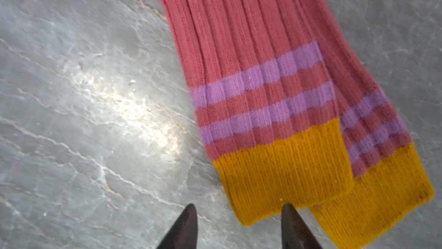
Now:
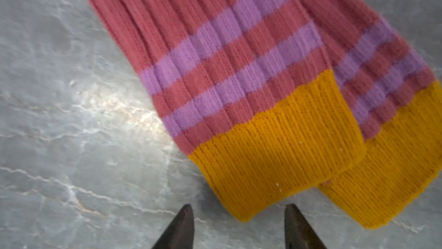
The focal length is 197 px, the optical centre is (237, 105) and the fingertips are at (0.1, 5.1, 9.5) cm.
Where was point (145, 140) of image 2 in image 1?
[177, 140]
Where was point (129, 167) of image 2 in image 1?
[158, 160]
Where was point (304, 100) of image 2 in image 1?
[314, 137]
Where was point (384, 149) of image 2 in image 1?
[366, 188]
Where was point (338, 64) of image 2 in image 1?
[343, 114]
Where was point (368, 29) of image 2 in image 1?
[369, 93]
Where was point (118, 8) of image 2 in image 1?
[193, 39]
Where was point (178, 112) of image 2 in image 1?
[214, 124]
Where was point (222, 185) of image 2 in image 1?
[235, 192]
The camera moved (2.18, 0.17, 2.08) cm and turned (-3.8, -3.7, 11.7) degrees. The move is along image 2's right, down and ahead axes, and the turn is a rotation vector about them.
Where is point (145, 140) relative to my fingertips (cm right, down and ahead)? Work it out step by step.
Match in image 1: (177, 140)
Lens distortion: small
Corrected for the turn = (177, 140) rotated by (3.8, 3.7, -11.7) degrees = (198, 136)
Disparity in x = 198 - 145 = 53 px
Pixels from centre = 198 - 237 = -39 px
Depth = (focal length * move right - pixels from centre * move ahead) / disparity = (197 * 2.18 - (-39) * 2.08) / 53 = (429.46 - (-81.12)) / 53 = 510.58 / 53 = 9.6 cm
Right of the camera = (x - centre x) * depth / focal length = (145 - 237) * 9.6 / 197 = -4.5 cm
Down from the camera = (y - centre y) * depth / focal length = (140 - 105) * 9.6 / 197 = 1.7 cm
Offset = (right, down, depth) - fingertips = (-4.5, 1.7, 9.6) - (0.1, 5.1, 9.5) = (-4.6, -3.4, 0.1) cm
Between the fingers? no
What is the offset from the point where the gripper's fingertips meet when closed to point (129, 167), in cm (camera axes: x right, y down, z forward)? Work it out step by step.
Match in image 1: (158, 160)
Lens distortion: small
Corrected for the turn = (158, 160) rotated by (3.8, 3.7, -11.7) degrees = (184, 158)
Disparity in x = 184 - 129 = 55 px
Pixels from centre = 184 - 237 = -53 px
Depth = (focal length * move right - pixels from centre * move ahead) / disparity = (197 * 2.18 - (-53) * 2.08) / 55 = (429.46 - (-110.24)) / 55 = 539.7 / 55 = 9.8 cm
Right of the camera ≈ -5.4 cm
Down from the camera ≈ 2.9 cm
Offset = (right, down, depth) - fingertips = (-5.4, 2.9, 9.8) - (0.1, 5.1, 9.5) = (-5.5, -2.2, 0.3) cm
Between the fingers? no
